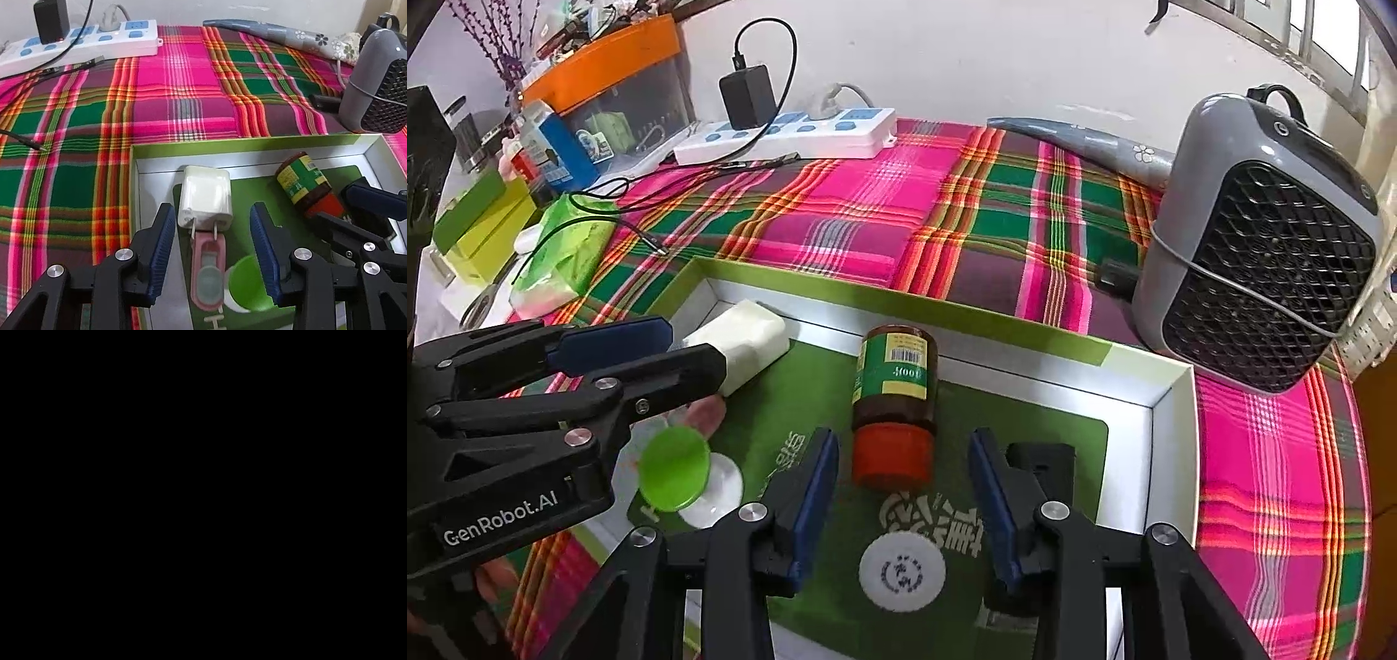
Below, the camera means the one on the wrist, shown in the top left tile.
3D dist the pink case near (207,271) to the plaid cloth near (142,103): 16.5 cm.
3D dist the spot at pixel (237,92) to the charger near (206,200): 15.7 cm.
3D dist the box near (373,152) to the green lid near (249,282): 19.7 cm.
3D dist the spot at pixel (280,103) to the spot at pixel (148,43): 17.9 cm.
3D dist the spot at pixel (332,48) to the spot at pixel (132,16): 39.4 cm.
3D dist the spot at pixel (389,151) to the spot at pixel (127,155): 24.9 cm.
